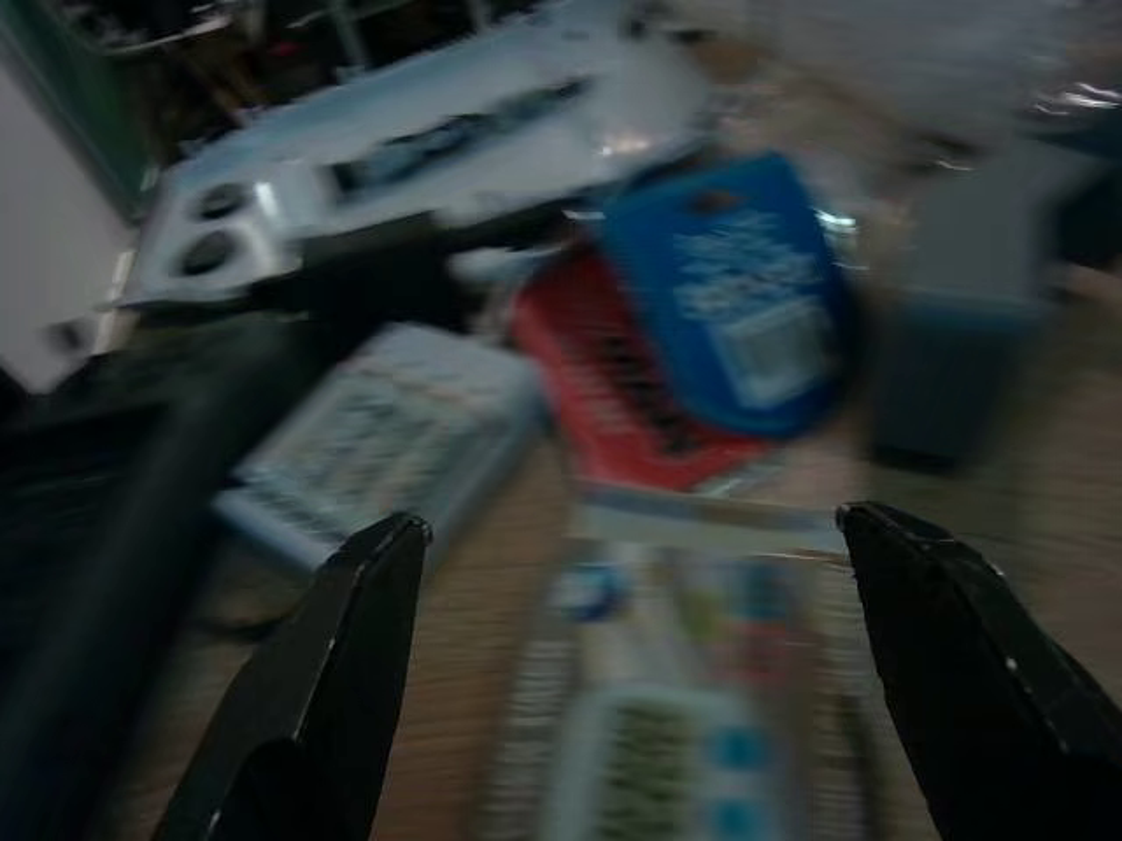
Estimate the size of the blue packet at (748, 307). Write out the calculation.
Physical size ≈ 7.8 cm
Endpoints: (684, 178), (807, 426)
Size in pixels = √((807 − 684)² + (426 − 178)²) = 277 px
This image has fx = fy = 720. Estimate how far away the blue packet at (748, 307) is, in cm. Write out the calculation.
Depth = focal length × physical size / size in pixels = 720 × 7.8 / 277 = 20.3 cm
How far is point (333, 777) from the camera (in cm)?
6.7
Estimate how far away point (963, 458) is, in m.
0.17
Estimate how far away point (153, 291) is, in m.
0.32
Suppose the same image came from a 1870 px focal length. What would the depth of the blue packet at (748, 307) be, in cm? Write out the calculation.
Depth = focal length × physical size / size in pixels = 1870 × 7.8 / 277 = 52.7 cm
